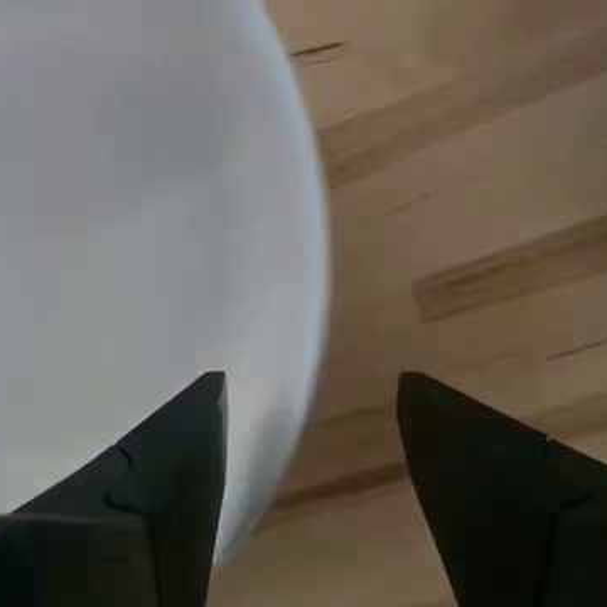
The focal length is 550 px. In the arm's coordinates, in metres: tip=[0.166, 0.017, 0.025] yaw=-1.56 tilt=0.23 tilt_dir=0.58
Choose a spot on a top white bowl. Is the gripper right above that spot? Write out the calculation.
Top white bowl: pixel (31, 209)
Going straight down, the gripper lands at: (333, 353)
Gap right in the image ≈ -0.079 m
Gap up in the image ≈ 0.037 m
Image right, in the arm's axes = (cos(yaw), sin(yaw)) = (cos(-1.56), sin(-1.56)) = (0.011, -1.000)
Image up, in the arm's axes = (-sin(yaw), cos(yaw)) = (1.000, 0.011)
Move = gap right · image right + gap up · image up = -0.079 · (0.011, -1.000) + 0.037 · (1.000, 0.011) = (0.036, 0.079) m
Goal = tip + move = (0.166, 0.017) + (0.036, 0.079) = (0.202, 0.096) m
Length of the move = √(0.036² + 0.079²) = 0.087 m
Lined up (within 0.02 m)? 0.087 ≥ 0.02, so no
